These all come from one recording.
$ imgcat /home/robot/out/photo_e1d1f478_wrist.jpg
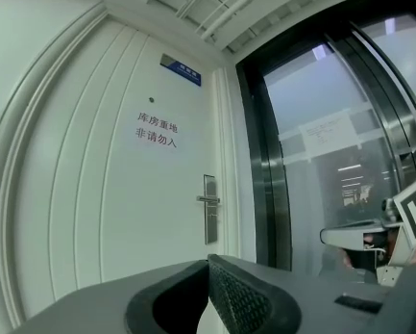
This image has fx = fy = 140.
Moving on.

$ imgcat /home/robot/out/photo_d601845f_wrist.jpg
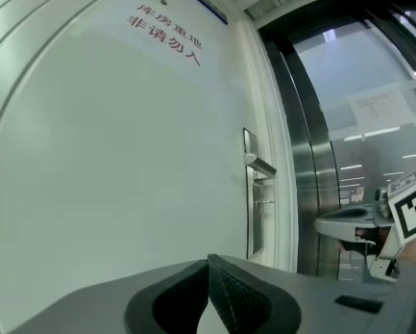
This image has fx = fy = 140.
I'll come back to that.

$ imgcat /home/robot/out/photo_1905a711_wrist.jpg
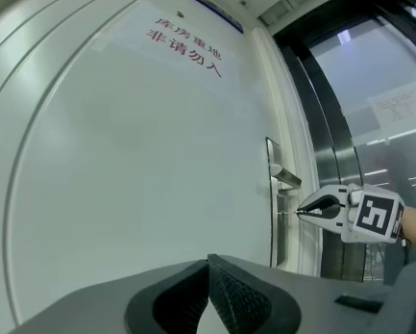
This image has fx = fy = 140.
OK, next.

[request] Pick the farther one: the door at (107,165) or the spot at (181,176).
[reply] the spot at (181,176)
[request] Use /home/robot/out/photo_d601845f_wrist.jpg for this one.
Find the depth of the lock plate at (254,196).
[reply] 0.345 m
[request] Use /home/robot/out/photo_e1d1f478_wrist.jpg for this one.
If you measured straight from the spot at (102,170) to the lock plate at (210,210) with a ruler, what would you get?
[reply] 0.484 m
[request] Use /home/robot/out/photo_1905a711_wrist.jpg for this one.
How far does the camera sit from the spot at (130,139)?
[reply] 0.169 m
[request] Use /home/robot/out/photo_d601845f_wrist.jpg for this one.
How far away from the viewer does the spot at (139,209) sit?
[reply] 0.163 m
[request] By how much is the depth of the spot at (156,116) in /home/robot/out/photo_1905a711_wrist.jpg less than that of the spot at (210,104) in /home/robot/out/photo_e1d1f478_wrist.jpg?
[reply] 0.732 m
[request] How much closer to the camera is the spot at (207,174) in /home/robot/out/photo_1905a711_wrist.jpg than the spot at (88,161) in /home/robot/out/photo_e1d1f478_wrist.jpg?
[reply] 0.172 m
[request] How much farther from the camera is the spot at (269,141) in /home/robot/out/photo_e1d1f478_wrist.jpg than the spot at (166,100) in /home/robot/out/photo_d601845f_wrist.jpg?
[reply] 0.834 m
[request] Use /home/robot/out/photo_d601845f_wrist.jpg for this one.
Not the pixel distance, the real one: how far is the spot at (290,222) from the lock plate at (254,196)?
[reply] 0.175 m
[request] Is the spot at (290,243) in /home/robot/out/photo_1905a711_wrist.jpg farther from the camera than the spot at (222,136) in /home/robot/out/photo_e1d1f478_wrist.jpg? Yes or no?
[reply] no
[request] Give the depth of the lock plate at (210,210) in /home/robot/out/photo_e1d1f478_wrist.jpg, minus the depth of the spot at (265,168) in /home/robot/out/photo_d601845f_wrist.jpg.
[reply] 0.383 m
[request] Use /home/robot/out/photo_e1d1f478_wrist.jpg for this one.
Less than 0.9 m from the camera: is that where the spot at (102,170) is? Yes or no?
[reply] yes
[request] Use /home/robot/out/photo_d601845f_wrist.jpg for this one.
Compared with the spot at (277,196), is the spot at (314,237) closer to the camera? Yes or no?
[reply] no
